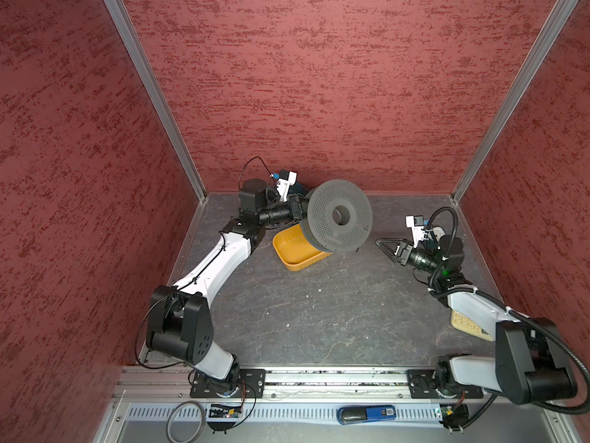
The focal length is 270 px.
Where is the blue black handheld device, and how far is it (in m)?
(345, 415), 0.668 m
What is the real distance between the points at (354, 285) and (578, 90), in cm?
83.1
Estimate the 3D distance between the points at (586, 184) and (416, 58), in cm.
56.6
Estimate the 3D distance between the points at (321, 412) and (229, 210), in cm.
83.0
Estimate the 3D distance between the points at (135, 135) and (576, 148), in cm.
124.2
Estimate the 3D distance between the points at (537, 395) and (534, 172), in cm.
67.3
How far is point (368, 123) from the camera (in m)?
0.98
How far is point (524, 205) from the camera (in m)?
0.87
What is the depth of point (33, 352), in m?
0.54
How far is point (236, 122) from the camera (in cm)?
99.3
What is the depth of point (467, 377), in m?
0.60
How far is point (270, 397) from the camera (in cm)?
74.2
